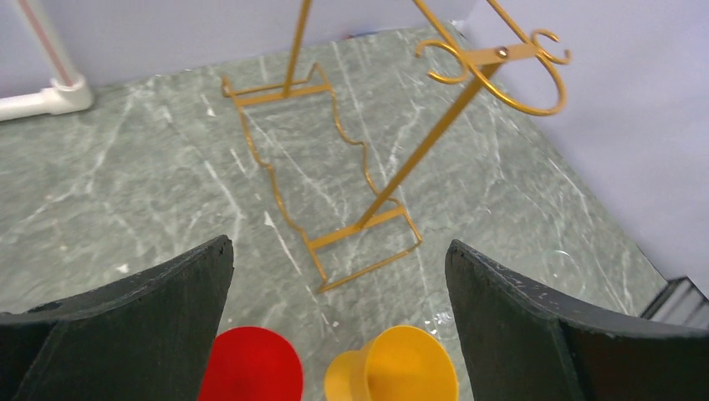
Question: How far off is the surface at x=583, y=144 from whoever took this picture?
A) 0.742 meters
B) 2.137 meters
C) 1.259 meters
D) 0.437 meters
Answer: A

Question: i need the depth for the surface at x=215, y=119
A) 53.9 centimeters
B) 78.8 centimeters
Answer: A

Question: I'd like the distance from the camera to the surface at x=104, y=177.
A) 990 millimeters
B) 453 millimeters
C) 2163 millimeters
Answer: B

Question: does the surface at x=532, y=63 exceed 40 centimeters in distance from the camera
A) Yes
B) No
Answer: A

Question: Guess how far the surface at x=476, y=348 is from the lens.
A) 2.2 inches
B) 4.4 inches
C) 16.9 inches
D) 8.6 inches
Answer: B

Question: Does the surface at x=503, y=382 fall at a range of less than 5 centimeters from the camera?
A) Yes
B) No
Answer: B

